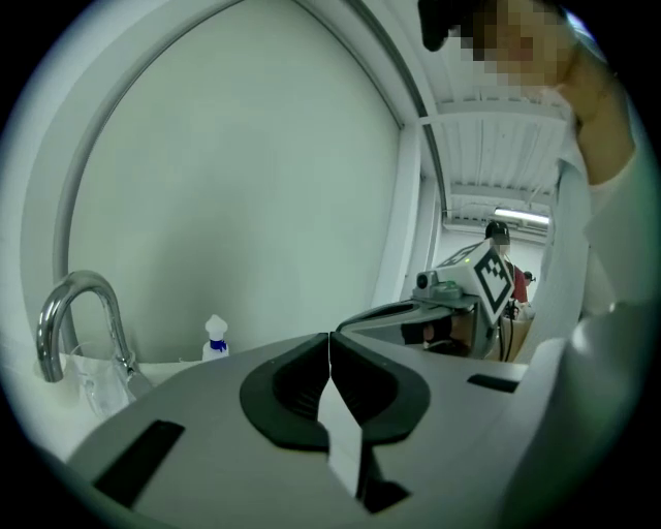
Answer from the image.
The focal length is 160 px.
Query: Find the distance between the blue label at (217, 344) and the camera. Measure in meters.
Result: 0.215 m.
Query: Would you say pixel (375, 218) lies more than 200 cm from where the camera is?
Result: No.
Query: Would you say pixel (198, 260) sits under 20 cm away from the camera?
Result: No.
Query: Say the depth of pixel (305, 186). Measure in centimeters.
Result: 56.1 cm.
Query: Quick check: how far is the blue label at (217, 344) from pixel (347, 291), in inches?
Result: 29.1 in.
